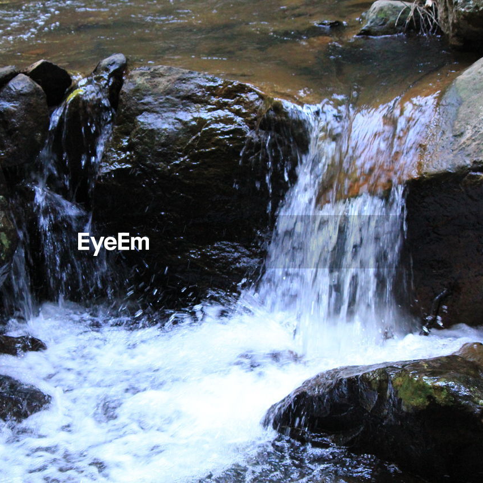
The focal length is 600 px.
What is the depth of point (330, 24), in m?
6.449
